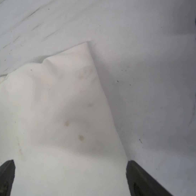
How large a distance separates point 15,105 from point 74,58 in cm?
13.4

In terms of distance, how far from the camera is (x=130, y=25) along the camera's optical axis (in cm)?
20.3

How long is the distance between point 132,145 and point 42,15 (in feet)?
0.891

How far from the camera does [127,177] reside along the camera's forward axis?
0.101 metres

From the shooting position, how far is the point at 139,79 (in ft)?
0.615

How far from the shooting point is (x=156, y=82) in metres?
0.185

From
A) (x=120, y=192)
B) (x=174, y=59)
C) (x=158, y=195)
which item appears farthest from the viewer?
(x=174, y=59)

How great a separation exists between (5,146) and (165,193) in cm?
22.8

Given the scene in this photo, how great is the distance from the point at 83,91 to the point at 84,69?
0.034 m

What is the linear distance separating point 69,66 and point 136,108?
4.65 inches

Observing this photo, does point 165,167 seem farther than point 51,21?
No

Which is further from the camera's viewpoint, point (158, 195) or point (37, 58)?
point (37, 58)

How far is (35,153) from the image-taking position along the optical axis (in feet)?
0.564

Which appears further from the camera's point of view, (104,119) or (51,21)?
(51,21)

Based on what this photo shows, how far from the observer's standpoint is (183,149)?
169 mm

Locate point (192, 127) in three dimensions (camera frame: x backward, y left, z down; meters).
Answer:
(-0.172, -0.109, 0.033)

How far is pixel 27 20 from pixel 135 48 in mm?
222

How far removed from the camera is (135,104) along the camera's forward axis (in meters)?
0.182

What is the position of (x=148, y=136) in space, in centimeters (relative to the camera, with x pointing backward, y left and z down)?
(-17.4, -6.2, 4.7)

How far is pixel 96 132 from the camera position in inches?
7.00

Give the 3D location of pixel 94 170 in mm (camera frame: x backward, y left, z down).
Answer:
(-169, 6, 95)

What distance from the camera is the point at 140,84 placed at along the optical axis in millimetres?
186

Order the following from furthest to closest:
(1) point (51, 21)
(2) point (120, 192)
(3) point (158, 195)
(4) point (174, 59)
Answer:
(1) point (51, 21) > (4) point (174, 59) > (2) point (120, 192) > (3) point (158, 195)
